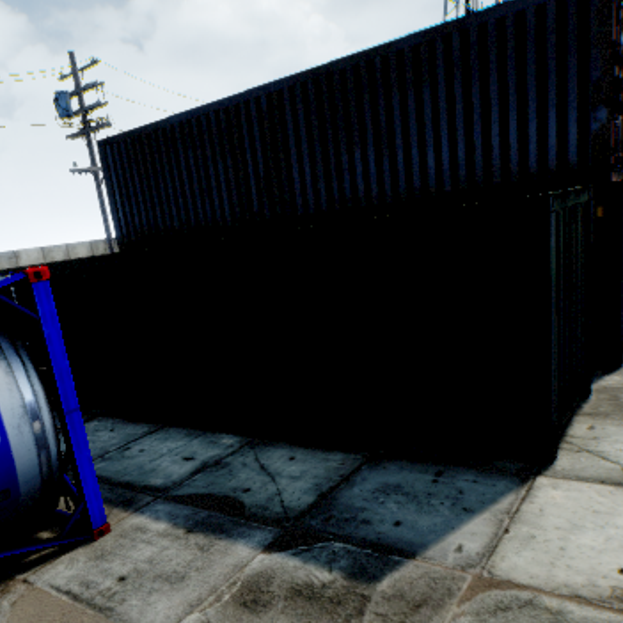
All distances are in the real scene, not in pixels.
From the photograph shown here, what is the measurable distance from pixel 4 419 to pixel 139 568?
6.48ft

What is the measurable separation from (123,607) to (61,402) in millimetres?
2185

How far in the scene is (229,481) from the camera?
7081 millimetres

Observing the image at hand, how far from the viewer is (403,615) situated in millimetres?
4290

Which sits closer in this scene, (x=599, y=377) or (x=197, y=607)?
(x=197, y=607)

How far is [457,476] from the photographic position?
6.56m

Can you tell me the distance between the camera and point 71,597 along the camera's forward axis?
4.92 metres

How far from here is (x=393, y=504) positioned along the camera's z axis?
605 cm

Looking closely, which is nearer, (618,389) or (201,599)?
(201,599)

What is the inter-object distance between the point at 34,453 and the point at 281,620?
118 inches

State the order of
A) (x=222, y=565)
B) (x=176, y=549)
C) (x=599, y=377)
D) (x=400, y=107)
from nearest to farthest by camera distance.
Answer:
1. (x=222, y=565)
2. (x=176, y=549)
3. (x=599, y=377)
4. (x=400, y=107)

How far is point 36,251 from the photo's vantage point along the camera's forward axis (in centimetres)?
2323

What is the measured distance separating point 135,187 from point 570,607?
1426 cm

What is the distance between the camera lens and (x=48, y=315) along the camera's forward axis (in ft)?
18.5

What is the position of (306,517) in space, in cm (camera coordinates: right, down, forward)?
(-7, 227, 597)

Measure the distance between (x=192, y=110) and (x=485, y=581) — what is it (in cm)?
1234

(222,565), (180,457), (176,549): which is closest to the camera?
(222,565)

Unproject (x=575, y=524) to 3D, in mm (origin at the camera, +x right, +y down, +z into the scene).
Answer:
(2479, 2036, 5333)

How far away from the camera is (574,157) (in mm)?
9901

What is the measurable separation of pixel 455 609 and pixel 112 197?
14525mm

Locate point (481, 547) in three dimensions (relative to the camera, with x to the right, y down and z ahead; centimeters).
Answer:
(155, 219, 510)

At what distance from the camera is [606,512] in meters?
5.50
